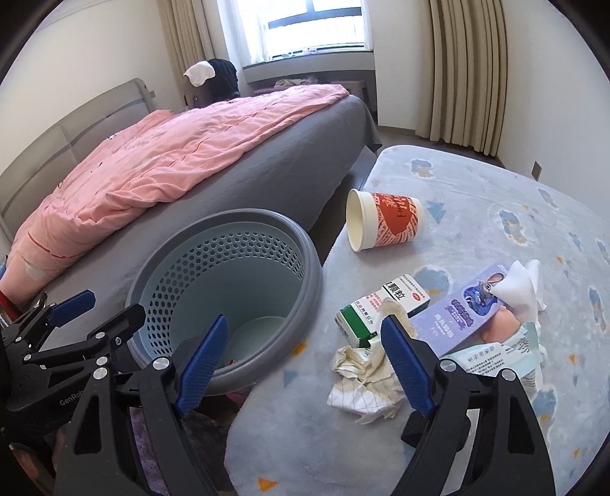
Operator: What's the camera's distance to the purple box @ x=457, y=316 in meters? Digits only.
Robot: 0.168
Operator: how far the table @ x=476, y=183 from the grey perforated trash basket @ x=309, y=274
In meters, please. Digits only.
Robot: 0.389
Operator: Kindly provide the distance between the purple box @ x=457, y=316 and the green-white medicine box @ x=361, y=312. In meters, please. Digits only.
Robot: 0.088
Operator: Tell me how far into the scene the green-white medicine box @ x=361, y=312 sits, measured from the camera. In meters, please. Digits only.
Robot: 0.192
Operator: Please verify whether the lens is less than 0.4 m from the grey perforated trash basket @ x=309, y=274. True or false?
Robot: true
